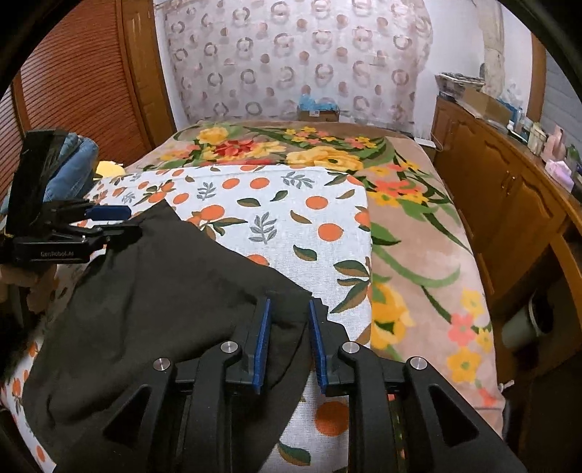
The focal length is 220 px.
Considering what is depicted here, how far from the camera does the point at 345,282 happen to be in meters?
0.16

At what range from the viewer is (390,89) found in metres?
1.31

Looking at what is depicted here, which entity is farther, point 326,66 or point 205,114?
point 205,114

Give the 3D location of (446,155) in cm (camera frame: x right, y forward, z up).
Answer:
(119.0, 128.7, 70.5)

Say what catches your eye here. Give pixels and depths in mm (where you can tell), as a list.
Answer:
- floral blanket (400, 203): 627 mm
- wooden door (73, 91)

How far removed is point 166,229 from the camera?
0.618 feet

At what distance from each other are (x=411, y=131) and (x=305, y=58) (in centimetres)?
105.8

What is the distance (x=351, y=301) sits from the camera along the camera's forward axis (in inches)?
5.73

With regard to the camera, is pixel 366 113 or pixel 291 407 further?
pixel 366 113

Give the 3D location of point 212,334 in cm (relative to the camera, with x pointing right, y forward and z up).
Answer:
(-4.4, 12.1, -5.1)

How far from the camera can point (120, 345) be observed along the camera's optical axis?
0.11 metres

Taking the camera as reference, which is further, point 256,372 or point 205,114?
point 205,114

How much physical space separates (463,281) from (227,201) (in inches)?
21.75

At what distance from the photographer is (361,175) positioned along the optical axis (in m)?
0.74

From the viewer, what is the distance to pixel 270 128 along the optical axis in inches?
44.16

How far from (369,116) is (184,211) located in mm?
1851

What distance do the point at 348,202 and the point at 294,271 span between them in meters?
0.10

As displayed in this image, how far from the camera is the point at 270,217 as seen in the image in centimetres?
20.7
